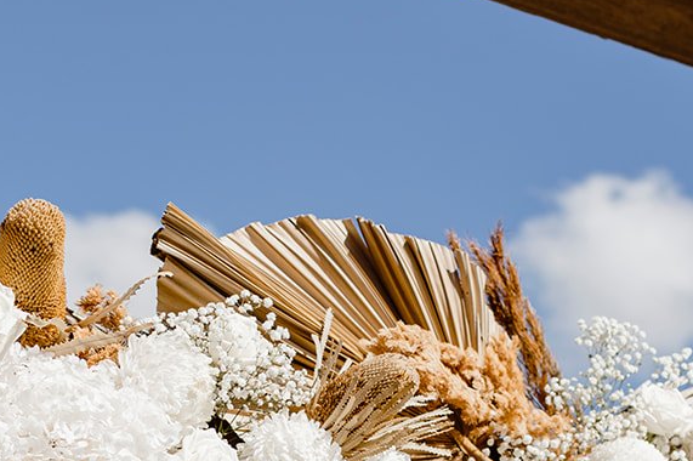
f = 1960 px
1. Estimate depth: the white hydrangea bloom at pixel x=55, y=445.
1.31 meters
2. Depth estimate for the banksia cone at pixel x=35, y=266, please.
1.40 meters
